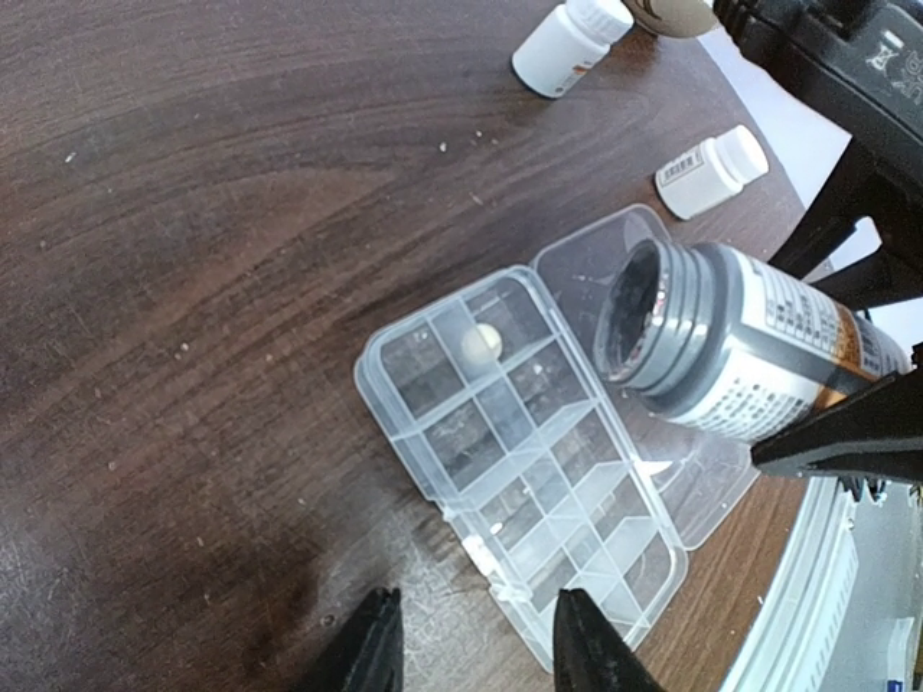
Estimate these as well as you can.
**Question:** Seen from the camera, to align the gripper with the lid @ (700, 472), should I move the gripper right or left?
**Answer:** Right.

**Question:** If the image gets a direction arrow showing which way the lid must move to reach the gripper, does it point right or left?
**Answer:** Left.

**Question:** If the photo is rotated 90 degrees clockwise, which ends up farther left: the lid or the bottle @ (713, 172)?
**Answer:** The lid.

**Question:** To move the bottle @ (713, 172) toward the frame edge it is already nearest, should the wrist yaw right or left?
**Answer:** Left.

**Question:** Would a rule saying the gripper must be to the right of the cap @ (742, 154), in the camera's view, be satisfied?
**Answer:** No.

